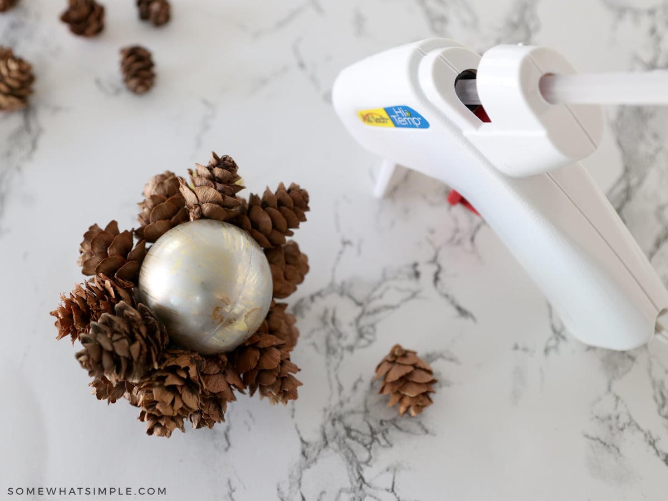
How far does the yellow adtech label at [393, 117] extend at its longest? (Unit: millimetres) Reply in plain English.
At its longest, the yellow adtech label at [393, 117] measures roughly 22 millimetres.
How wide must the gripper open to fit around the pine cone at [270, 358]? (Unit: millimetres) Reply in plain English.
The physical width of the pine cone at [270, 358] comes out to 19 millimetres.
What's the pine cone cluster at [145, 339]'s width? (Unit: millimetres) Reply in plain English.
The true width of the pine cone cluster at [145, 339] is 74 millimetres.
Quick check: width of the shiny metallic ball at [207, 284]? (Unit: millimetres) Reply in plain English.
A gripper closing on the shiny metallic ball at [207, 284] needs an opening of about 37 millimetres.
